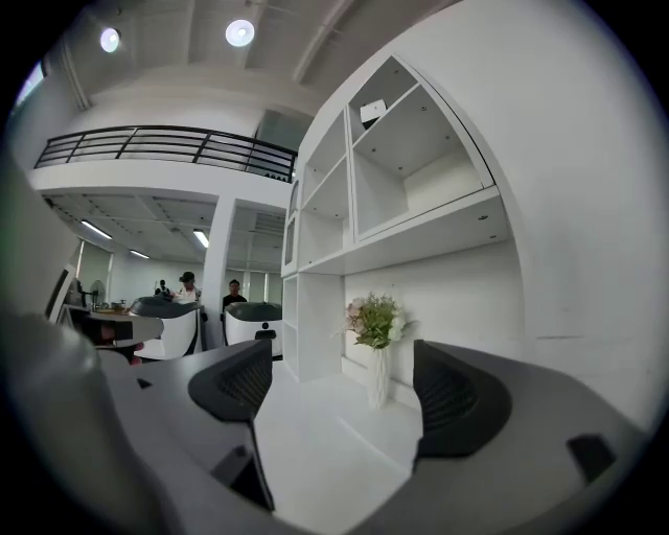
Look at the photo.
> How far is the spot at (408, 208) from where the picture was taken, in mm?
505 mm
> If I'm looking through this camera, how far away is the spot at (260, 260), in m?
4.723 m
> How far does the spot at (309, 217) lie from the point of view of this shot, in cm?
76.5 cm
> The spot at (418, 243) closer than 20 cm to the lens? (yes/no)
no
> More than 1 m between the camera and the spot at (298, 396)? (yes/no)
no
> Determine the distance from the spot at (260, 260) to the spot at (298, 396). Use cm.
485.9 cm
